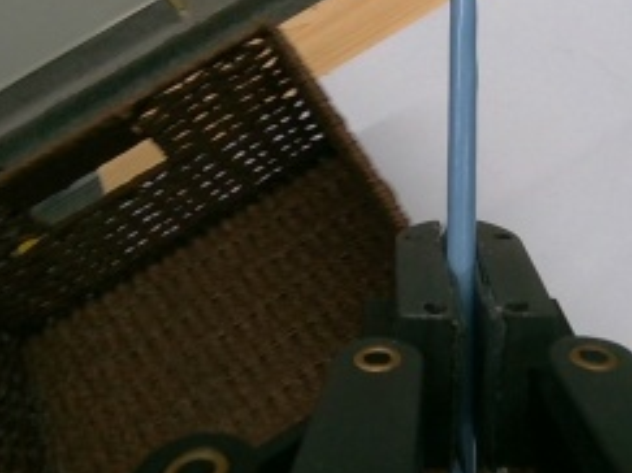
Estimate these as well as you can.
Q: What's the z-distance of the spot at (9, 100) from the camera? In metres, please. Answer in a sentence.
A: The camera's distance to the spot at (9, 100) comes out to 1.39 metres.
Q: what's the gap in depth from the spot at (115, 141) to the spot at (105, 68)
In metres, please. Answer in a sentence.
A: Relative to the camera, the spot at (105, 68) is deeper than the spot at (115, 141) by 1.11 metres.
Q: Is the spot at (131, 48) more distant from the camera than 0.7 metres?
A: yes
